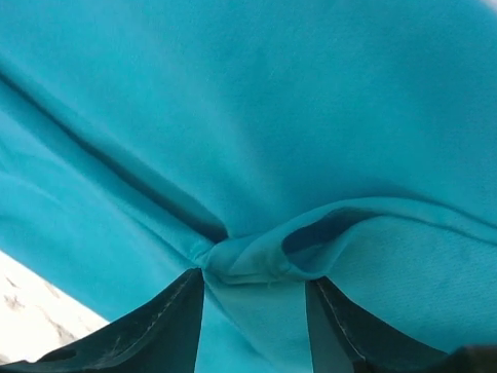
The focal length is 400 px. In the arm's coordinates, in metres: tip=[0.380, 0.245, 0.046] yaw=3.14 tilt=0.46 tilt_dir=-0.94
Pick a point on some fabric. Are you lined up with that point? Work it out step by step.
Fabric: at (274, 133)
Going straight down, the gripper lands at: (256, 272)
Error right in the picture: about 0.002 m
Error up in the picture: about 0.048 m
Picture right, in the arm's axes = (cos(yaw), sin(yaw)) = (cos(3.14), sin(3.14)) = (-1.000, 0.002)
Picture up, in the arm's axes = (-sin(yaw), cos(yaw)) = (-0.002, -1.000)
Move = error right * picture right + error up * picture up = 0.002 * (-1.000, 0.002) + 0.048 * (-0.002, -1.000) = (-0.002, -0.048) m
Goal = tip + move = (0.380, 0.245) + (-0.002, -0.048) = (0.378, 0.197) m
Length of the move = sqrt((-0.002)^2 + (-0.048)^2) = 0.048 m
Lined up (within 0.02 m)? 0.048 >= 0.02, so no
